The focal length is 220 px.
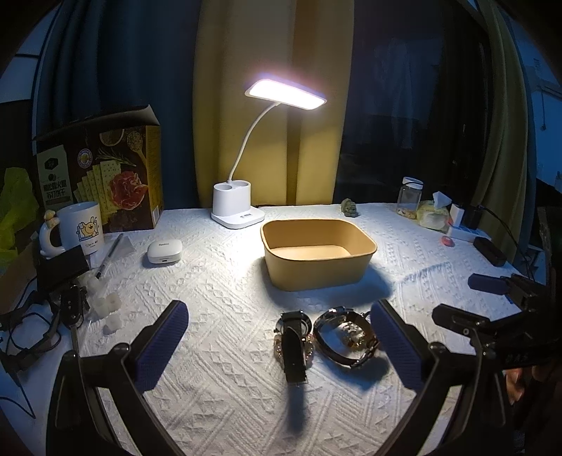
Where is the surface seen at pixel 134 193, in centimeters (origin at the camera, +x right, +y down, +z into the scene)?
(-27.9, -9.0, 34.6)

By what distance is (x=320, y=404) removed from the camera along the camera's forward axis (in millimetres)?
148

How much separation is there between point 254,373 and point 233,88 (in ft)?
1.623

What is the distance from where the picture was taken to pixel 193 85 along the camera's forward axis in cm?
38.0

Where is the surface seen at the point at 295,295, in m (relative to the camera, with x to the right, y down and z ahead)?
(0.023, 0.074, 0.276)

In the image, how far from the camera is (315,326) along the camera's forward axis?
20.4 centimetres

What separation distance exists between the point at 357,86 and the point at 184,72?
0.483 meters

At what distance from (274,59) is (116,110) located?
0.385 m

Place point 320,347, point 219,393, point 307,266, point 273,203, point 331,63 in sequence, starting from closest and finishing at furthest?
point 219,393, point 320,347, point 307,266, point 331,63, point 273,203

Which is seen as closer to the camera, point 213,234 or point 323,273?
point 323,273

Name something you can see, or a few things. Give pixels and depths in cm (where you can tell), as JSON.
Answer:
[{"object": "black-strap watch", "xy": [293, 346], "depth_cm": 14.9}, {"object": "lit white desk lamp", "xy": [238, 208], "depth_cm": 46.4}, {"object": "yellow paper box", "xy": [318, 257]}, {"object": "cracker box", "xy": [105, 168], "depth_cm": 29.8}]

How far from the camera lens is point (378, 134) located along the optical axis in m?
0.600

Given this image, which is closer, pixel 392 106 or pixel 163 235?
pixel 163 235

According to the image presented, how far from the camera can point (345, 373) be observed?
17.6 centimetres

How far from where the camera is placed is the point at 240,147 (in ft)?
1.471

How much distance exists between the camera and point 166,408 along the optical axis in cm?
12.4

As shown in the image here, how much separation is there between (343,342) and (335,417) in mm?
89

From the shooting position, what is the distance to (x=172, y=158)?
1.501 feet
